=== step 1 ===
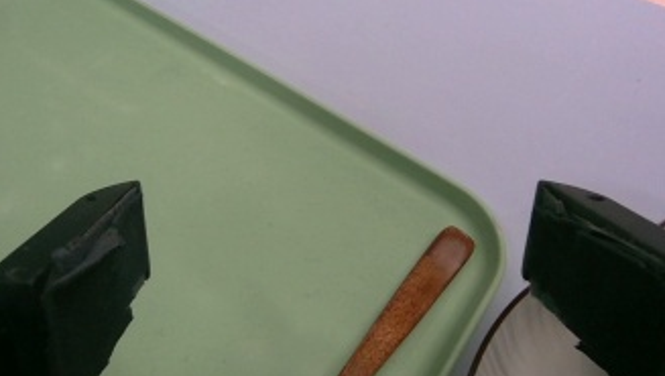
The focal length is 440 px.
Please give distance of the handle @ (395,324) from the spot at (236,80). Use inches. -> about 6.3 in
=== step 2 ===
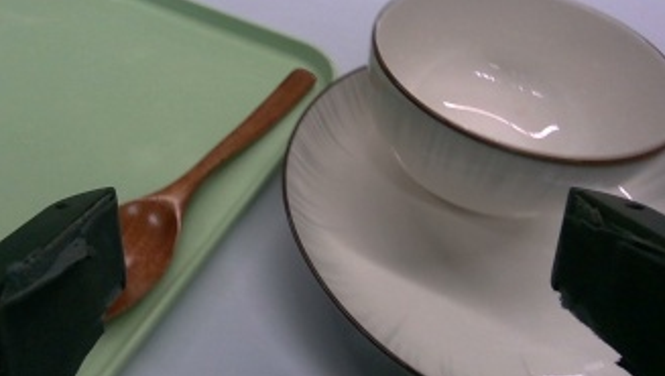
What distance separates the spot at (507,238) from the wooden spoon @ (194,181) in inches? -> about 5.5 in
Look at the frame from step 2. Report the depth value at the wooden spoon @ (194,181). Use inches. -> about 7.6 in
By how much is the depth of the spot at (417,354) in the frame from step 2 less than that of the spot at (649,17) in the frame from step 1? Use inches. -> 6.2 in
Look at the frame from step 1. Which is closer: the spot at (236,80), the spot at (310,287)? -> the spot at (310,287)
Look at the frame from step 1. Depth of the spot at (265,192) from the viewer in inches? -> about 8.4 in
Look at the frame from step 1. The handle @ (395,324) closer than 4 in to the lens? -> no
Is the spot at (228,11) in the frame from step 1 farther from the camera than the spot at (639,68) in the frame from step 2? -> yes
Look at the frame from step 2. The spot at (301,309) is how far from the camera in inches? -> about 6.9 in
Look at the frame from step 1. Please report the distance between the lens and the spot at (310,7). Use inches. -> about 11.8 in
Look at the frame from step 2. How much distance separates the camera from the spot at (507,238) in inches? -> about 7.8 in
